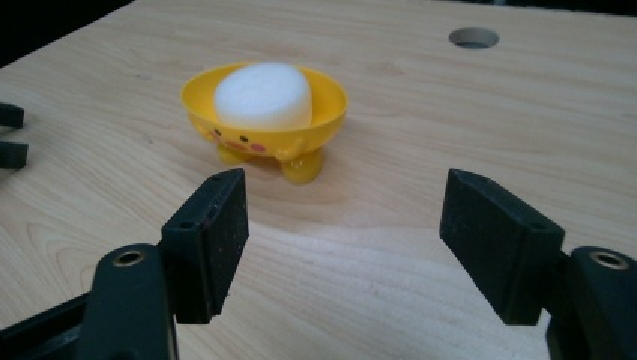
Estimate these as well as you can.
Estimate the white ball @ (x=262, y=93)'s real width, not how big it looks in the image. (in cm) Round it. around 6 centimetres
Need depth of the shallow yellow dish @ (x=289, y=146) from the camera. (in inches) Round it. around 8 inches
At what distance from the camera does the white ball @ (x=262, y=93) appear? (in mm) around 206 millimetres
